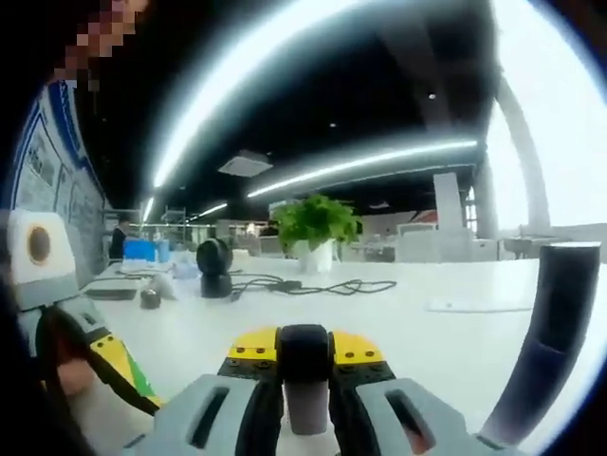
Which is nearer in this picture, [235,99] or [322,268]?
[322,268]

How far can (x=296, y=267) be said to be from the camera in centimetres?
96.5

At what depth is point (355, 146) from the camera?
11.580 ft

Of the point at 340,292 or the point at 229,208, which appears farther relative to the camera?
the point at 229,208

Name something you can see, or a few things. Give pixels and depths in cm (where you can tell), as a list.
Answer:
- potted plant (313,226): 75.5 cm
- dark cosmetic bottle (550,347)
- white worktop (427,342): 19.1 cm
- loose cable (313,286)

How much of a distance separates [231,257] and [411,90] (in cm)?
286.3

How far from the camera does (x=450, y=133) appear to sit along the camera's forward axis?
2638 mm

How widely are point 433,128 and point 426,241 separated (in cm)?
273.0

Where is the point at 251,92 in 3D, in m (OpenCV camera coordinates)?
(-0.823, -1.895, 2.095)

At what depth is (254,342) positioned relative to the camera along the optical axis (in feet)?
0.28

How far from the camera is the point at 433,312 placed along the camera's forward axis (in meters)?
0.28

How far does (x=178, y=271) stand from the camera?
596 millimetres

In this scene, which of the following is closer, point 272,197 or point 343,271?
point 343,271

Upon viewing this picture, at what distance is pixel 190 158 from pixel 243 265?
375.7 centimetres

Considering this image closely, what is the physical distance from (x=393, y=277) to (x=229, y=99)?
9.543 feet

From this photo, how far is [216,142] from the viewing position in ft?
10.19

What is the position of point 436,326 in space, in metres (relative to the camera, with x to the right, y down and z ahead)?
(0.176, 0.130, 0.227)

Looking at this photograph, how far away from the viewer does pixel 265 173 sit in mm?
4574
